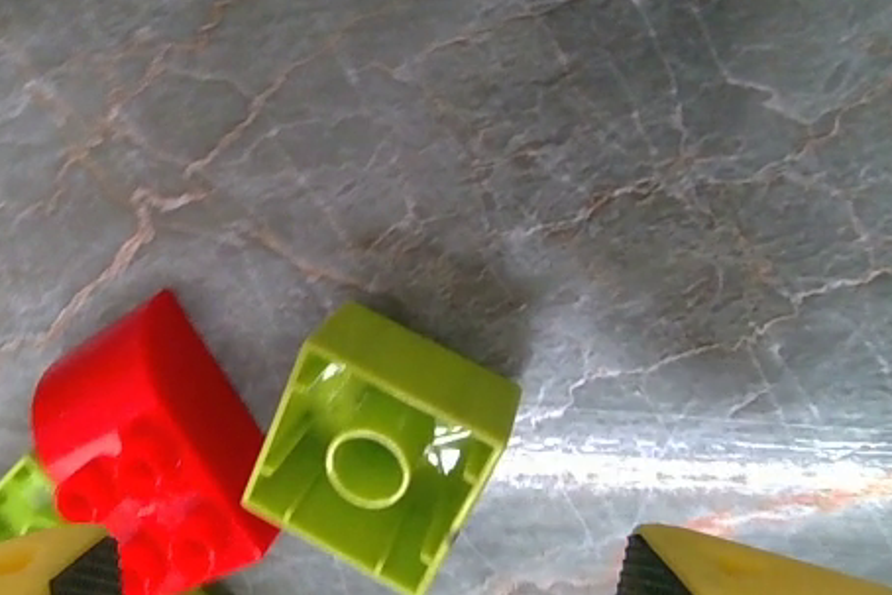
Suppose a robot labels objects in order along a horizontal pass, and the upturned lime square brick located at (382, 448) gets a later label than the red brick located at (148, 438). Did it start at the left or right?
Left
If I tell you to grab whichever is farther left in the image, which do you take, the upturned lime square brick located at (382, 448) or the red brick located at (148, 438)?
The red brick
